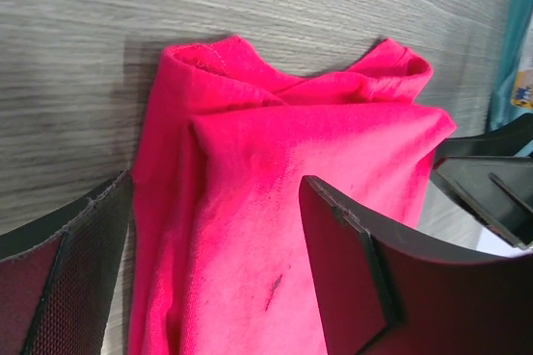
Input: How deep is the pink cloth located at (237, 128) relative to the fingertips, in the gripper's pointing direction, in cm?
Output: 1.4 cm
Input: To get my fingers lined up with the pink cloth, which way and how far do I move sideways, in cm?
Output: 0.8 cm right
